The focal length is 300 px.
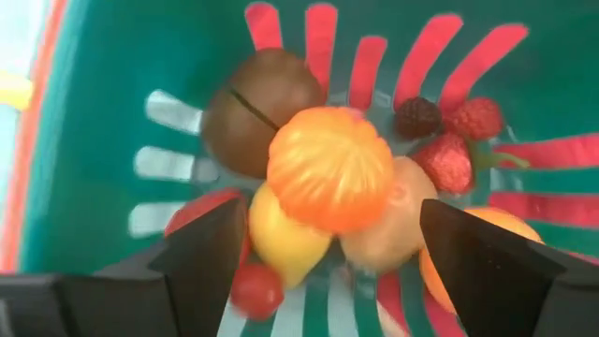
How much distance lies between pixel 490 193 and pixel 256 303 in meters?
0.141

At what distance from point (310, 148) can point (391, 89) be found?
0.088 metres

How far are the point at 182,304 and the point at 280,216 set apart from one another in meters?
0.062

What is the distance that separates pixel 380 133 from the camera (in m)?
0.178

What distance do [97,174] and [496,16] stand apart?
162 mm

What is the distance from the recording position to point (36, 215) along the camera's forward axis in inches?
3.52

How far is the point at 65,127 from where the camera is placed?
0.096 meters

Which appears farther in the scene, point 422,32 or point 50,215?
point 422,32

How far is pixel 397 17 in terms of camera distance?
127mm

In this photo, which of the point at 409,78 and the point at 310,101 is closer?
the point at 310,101

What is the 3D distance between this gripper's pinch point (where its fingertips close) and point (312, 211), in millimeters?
7

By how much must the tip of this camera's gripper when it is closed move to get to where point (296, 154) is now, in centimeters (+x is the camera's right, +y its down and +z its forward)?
(-1.2, -2.3, 0.1)

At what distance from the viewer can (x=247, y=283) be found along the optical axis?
0.427 ft

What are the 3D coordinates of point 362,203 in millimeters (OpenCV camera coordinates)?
(23, 13, 110)

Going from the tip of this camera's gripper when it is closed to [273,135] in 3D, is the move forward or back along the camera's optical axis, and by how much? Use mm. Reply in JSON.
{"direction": "forward", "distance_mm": 28}

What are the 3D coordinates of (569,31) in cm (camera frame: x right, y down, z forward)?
(10.4, -5.2, 11.6)

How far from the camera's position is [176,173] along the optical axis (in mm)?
161

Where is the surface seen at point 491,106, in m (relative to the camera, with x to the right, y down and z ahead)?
(0.102, -0.032, 0.160)

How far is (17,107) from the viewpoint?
0.180 meters

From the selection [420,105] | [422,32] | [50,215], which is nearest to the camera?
[50,215]

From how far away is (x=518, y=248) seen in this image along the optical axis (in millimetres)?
69

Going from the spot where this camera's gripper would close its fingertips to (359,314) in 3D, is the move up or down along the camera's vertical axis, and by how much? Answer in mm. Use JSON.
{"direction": "down", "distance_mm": 56}

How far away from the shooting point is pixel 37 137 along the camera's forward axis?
0.091 m

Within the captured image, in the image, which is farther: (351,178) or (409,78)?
(409,78)

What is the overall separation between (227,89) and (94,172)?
0.066 metres

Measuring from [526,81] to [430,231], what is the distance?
0.105 meters

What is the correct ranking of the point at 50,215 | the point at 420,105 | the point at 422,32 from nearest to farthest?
the point at 50,215
the point at 422,32
the point at 420,105
